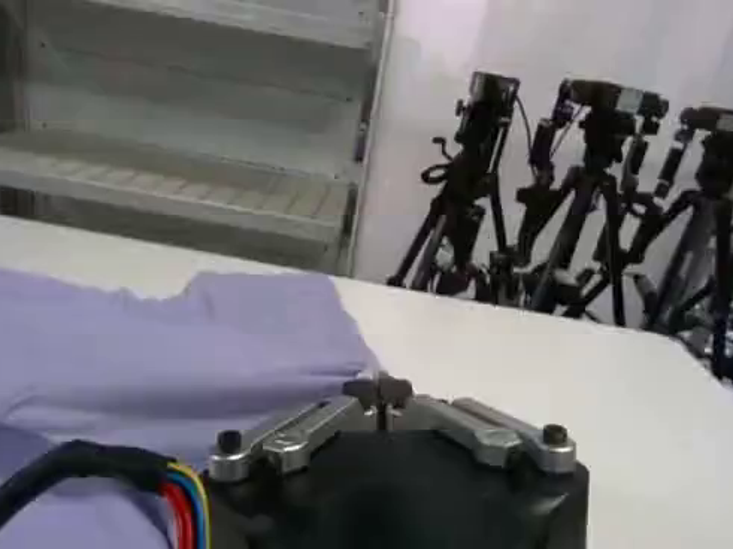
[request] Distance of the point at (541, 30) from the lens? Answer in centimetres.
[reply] 137 cm
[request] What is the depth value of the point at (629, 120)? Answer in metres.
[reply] 1.03 m
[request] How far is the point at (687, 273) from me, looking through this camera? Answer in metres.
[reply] 1.09 m
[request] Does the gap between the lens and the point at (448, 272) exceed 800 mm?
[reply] Yes
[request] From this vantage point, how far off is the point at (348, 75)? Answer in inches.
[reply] 48 in
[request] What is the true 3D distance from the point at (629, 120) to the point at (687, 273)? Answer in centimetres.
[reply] 36 cm
